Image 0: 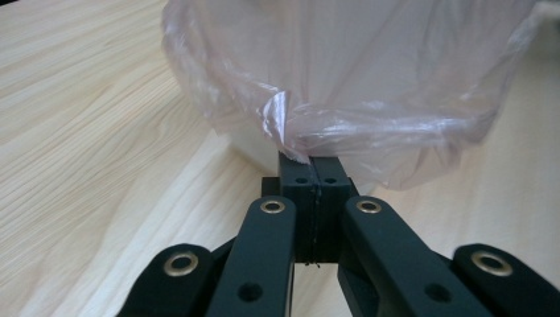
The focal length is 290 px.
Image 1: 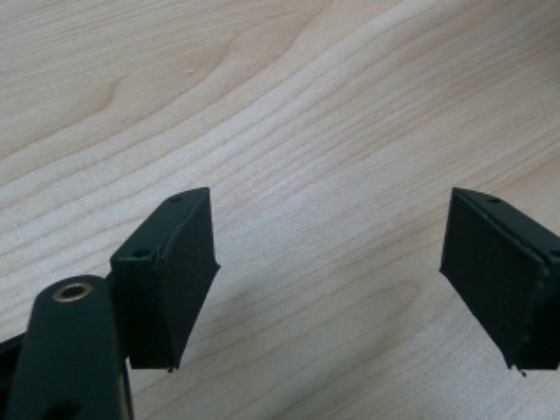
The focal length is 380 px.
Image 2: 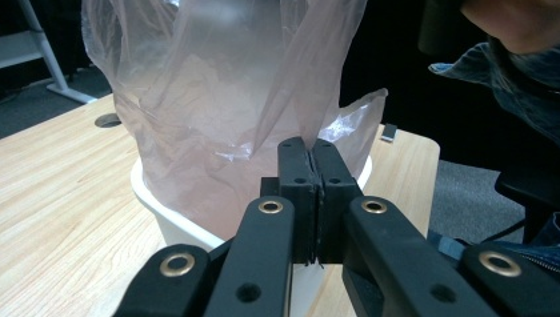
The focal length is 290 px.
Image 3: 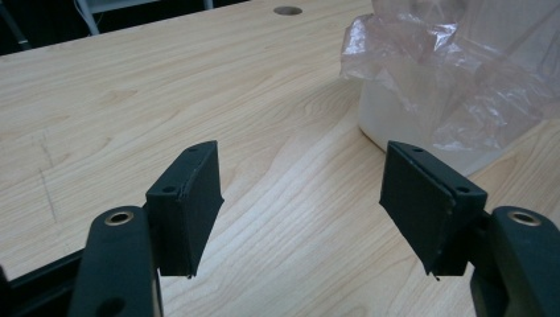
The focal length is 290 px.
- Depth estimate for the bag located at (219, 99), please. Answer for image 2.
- 131 mm.
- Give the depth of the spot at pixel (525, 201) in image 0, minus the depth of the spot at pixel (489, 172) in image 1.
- 26 mm.
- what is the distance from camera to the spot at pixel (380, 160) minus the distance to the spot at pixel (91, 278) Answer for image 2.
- 174 mm.
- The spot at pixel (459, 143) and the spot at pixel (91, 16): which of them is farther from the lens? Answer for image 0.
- The spot at pixel (91, 16).
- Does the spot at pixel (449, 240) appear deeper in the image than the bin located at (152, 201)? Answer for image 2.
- Yes.
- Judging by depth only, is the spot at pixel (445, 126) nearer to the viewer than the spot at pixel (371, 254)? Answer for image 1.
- No.
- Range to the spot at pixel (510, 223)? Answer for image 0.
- 154 mm.
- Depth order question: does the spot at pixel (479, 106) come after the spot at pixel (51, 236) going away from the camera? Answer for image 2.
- Yes.
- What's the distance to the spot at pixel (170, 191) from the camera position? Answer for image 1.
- 135 mm.
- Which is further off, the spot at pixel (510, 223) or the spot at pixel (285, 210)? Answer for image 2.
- The spot at pixel (510, 223).
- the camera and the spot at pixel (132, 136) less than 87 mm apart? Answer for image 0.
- No.
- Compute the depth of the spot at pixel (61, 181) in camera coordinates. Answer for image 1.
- 137 mm.
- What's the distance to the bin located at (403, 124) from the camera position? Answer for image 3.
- 209 mm.
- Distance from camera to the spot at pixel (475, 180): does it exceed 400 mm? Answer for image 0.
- No.
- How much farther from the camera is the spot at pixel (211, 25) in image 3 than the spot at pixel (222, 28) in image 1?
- 260 mm.
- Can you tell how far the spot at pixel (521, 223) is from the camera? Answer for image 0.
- 154 mm.
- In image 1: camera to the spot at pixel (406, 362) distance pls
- 107 mm.
